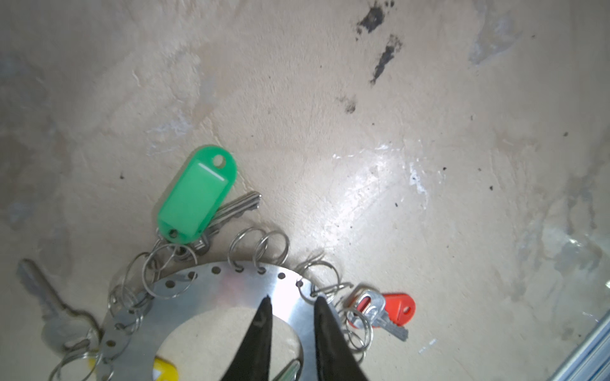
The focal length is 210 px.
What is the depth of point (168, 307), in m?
0.11
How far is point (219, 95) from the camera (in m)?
0.10
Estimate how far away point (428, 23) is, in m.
0.11
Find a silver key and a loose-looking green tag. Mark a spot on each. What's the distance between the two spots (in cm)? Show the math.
Silver key: at (71, 330), depth ≈ 11.1 cm
Loose-looking green tag: at (206, 180), depth ≈ 10.3 cm
Offset in the image plane ≈ 10.3 cm
Depth offset = 11.1 - 10.3 = 0.8 cm
Straight-line distance = sqrt(offset in the image plane^2 + depth offset^2) = sqrt(10.3^2 + 0.8^2) = 10.3 cm
